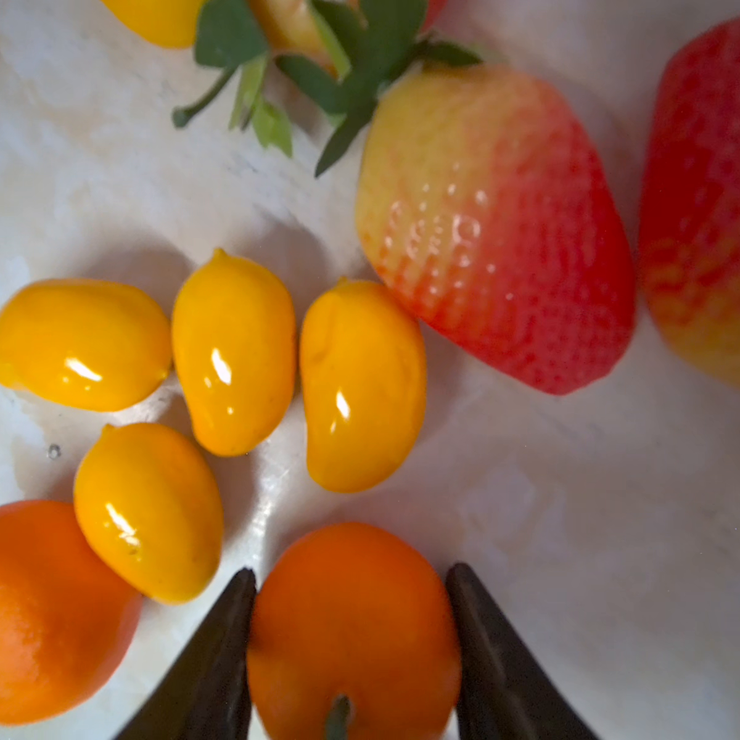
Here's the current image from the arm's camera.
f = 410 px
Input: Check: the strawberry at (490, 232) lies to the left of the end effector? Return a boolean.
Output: False
